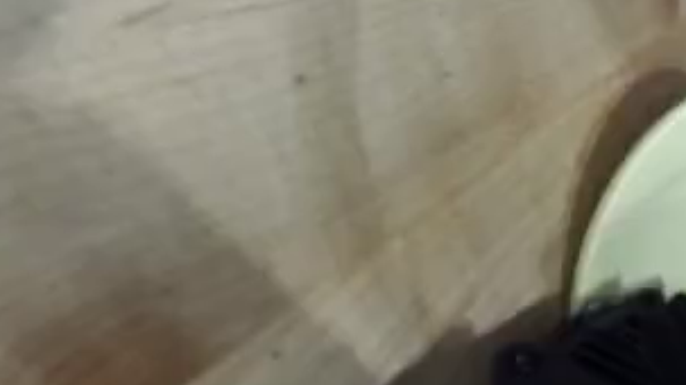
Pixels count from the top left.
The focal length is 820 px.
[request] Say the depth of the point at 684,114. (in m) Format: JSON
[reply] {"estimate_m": 0.183}
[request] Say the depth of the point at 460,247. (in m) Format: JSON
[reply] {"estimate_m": 0.159}
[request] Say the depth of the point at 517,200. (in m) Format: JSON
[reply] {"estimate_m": 0.170}
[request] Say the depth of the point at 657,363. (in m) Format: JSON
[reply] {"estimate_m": 0.157}
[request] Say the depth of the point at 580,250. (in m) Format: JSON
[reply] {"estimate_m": 0.181}
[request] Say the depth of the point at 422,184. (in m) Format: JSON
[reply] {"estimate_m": 0.150}
